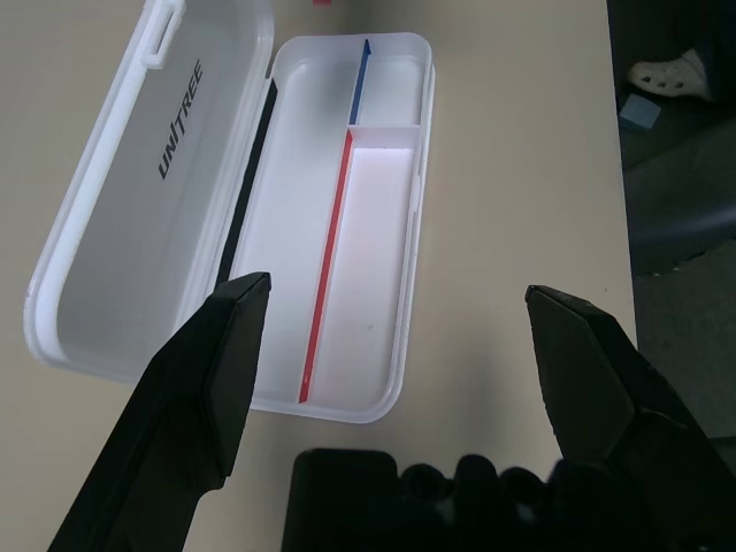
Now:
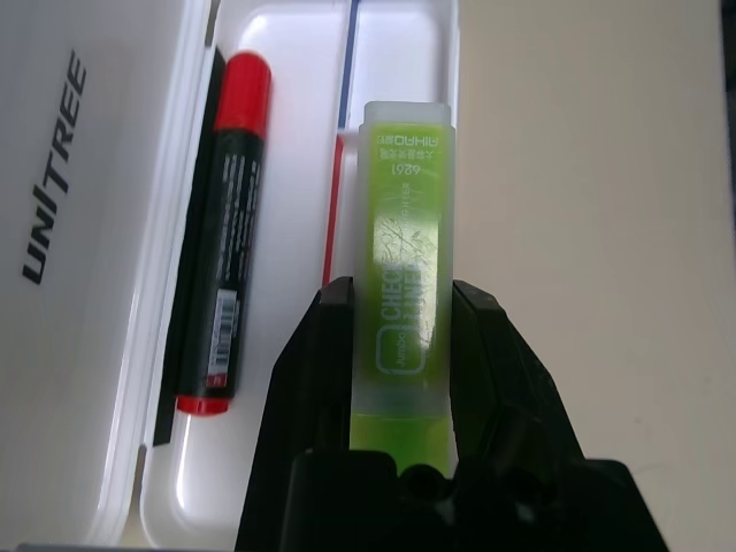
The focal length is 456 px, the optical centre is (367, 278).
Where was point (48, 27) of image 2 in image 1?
[190, 43]
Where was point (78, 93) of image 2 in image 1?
[197, 82]
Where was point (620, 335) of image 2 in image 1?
[537, 258]
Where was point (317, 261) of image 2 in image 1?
[330, 211]
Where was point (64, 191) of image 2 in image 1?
[182, 133]
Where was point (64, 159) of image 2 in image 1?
[185, 115]
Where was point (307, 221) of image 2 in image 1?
[325, 187]
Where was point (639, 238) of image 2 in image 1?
[553, 197]
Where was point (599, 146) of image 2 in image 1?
[527, 141]
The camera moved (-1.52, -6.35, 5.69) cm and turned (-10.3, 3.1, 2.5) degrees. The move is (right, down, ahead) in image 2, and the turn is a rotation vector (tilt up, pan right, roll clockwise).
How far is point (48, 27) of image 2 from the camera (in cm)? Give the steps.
In image 1: (190, 43)
Lens distortion: small
Corrected for the turn = (190, 43) rotated by (10.3, -3.1, -2.5) degrees = (124, -71)
Shift in y = -71 - 27 = -98 px
Pixels from centre = -71 - 278 = -349 px
Depth = (focal length × move down - pixels from centre × move ahead) / shift = (456 × (-6.35) - (-349) × 5.69) / (-98) = (-2895.6 - (-1985.81)) / (-98) = -909.79 / (-98) = 9.3 cm
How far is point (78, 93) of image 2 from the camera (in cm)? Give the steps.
In image 1: (197, 82)
Lens distortion: small
Corrected for the turn = (197, 82) rotated by (10.3, -3.1, -2.5) degrees = (138, -21)
Shift in y = -21 - 93 = -114 px
Pixels from centre = -21 - 278 = -299 px
Depth = (focal length × move down - pixels from centre × move ahead) / shift = (456 × (-6.35) - (-299) × 5.69) / (-114) = (-2895.6 - (-1701.31)) / (-114) = -1194.29 / (-114) = 10.5 cm
